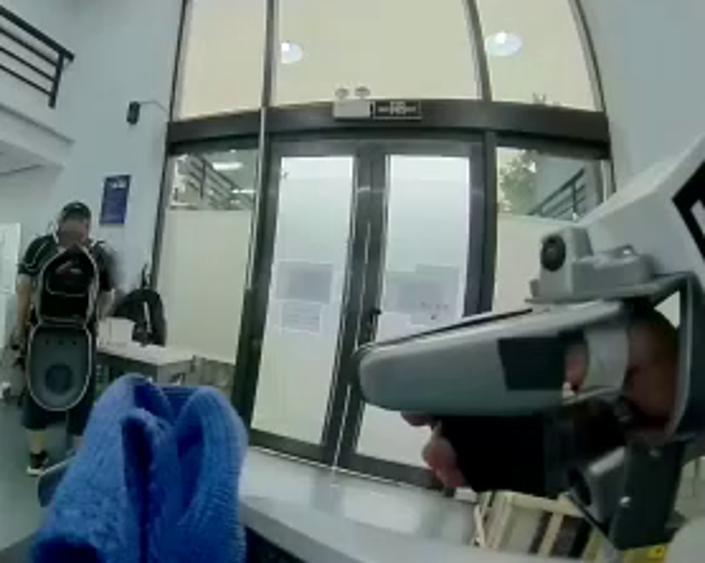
Next, the distance between point (161, 19) and point (272, 480). [feet] Leave out the unit.
13.8
Give me the range from the camera to point (315, 490). [feet] Leave out the unit.
7.7
Please tell me the depth of point (161, 19) as seen from the camera. [feet] Leave out the unit.
10.1
